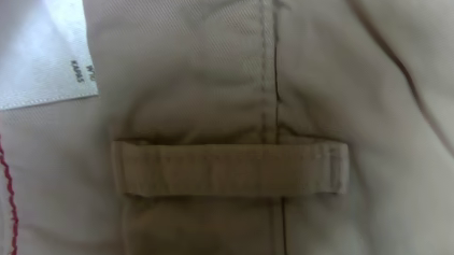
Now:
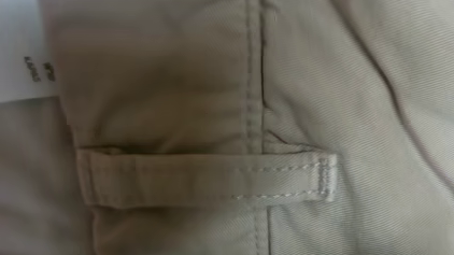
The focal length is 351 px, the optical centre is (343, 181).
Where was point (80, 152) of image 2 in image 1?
moved
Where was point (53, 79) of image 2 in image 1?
moved
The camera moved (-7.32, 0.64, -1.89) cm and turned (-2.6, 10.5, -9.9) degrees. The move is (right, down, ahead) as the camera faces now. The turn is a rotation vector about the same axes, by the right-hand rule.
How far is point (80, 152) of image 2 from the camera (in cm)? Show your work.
Match in image 1: it moved, so can't triangulate
Depth by eye: about 8.5 cm
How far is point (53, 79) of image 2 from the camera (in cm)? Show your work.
Match in image 1: it moved, so can't triangulate
Depth by eye: about 8.2 cm
